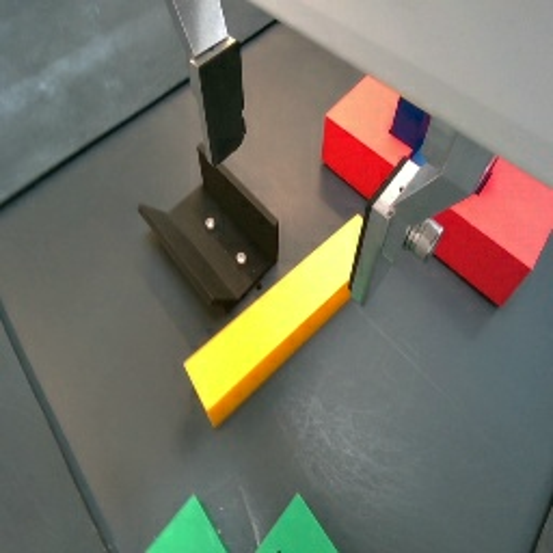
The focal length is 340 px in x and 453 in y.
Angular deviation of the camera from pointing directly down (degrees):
34 degrees
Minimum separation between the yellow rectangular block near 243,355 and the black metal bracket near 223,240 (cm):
2.2 cm
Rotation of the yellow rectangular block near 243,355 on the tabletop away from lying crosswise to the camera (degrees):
38 degrees
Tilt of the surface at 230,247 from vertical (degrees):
90 degrees
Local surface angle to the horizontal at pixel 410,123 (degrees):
88 degrees
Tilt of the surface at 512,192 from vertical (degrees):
89 degrees
